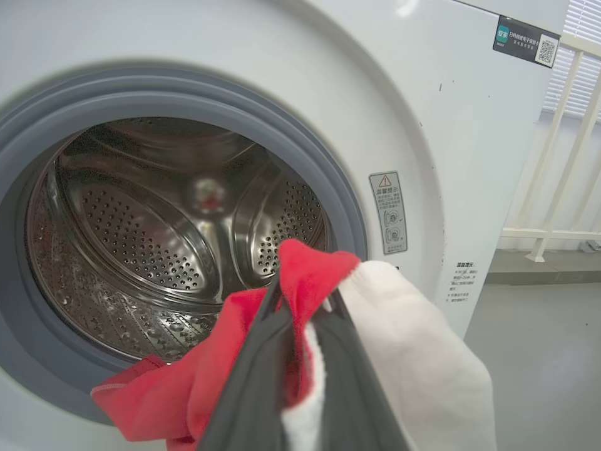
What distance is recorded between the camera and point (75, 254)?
0.539 m

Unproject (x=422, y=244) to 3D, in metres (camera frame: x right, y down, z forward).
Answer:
(0.120, 0.019, 0.295)

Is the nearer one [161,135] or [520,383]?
[161,135]

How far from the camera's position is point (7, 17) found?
183 millimetres

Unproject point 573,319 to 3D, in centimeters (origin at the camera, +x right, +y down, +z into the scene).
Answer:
(112.0, 38.4, 114.9)

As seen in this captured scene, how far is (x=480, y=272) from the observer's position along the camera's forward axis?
0.305 m

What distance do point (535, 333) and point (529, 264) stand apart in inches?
22.37

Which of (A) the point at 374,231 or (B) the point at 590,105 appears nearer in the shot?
(A) the point at 374,231

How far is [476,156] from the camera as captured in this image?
0.850 feet

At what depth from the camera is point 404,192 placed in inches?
10.84

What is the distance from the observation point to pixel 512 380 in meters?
0.815

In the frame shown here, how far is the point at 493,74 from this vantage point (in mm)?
239

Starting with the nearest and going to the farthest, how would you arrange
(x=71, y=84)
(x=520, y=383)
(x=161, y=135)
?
(x=71, y=84) → (x=161, y=135) → (x=520, y=383)

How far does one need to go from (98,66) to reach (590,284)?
212.9 cm

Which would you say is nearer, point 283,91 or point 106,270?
point 283,91

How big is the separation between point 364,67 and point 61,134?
8.49 inches

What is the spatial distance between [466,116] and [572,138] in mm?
1723

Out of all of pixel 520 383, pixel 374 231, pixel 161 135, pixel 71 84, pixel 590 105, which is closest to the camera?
pixel 71 84

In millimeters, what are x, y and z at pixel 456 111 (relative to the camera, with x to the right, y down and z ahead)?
(125, -92, 243)

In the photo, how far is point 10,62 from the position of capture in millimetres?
191

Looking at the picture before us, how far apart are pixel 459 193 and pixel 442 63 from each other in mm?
108

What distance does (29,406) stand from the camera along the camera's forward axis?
269 mm

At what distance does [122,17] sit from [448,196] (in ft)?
0.901
